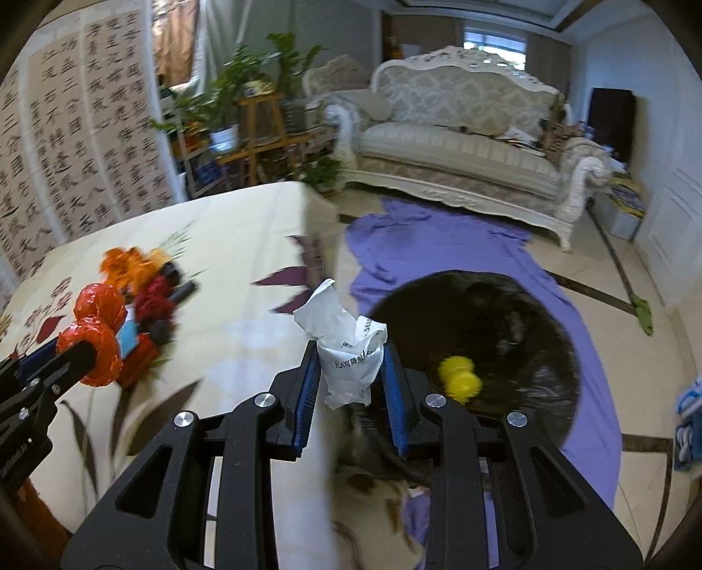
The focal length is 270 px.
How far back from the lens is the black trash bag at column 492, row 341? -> ~34.9 cm.
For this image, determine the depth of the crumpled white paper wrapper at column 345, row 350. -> ~11.1 cm.
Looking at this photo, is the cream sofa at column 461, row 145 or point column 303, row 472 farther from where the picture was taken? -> The cream sofa at column 461, row 145.
